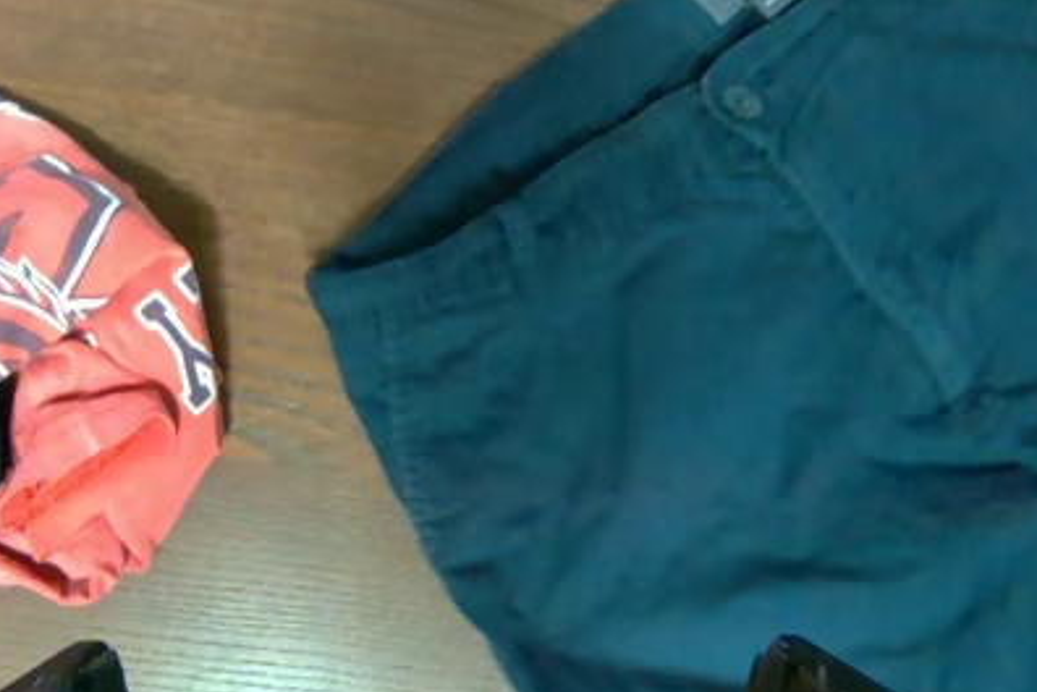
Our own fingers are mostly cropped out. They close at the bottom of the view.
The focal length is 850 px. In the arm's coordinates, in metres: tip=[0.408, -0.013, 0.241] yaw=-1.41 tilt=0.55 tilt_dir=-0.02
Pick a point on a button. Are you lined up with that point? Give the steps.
Button: pixel (739, 98)
Where the gripper would land: (372, 516)
Gap right in the image ~ 0.152 m
Gap up in the image ~ 0.177 m
Image right, in the arm's axes = (cos(yaw), sin(yaw)) = (cos(-1.41), sin(-1.41)) = (0.160, -0.987)
Image up, in the arm's axes = (-sin(yaw), cos(yaw)) = (0.987, 0.160)
Move = gap right * image right + gap up * image up = 0.152 * (0.160, -0.987) + 0.177 * (0.987, 0.160) = (0.199, -0.122) m
Target = tip + move = (0.408, -0.013) + (0.199, -0.122) = (0.607, -0.135) m
Length of the move = sqrt(0.199**2 + (-0.122)**2) = 0.233 m
Lined up (within 0.02 m)? 0.233 >= 0.02, so no
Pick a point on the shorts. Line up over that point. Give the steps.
Shorts: pixel (768, 305)
Where the gripper would land: (372, 516)
Gap right in the image ~ 0.166 m
Gap up in the image ~ 0.090 m
Image right, in the arm's axes = (cos(yaw), sin(yaw)) = (cos(-1.41), sin(-1.41)) = (0.160, -0.987)
Image up, in the arm's axes = (-sin(yaw), cos(yaw)) = (0.987, 0.160)
Move = gap right * image right + gap up * image up = 0.166 * (0.160, -0.987) + 0.090 * (0.987, 0.160) = (0.115, -0.149) m
Target = tip + move = (0.408, -0.013) + (0.115, -0.149) = (0.523, -0.162) m
Length of the move = sqrt(0.115**2 + (-0.149)**2) = 0.188 m
Lined up before moving (within 0.02 m)? 0.188 >= 0.02, so no
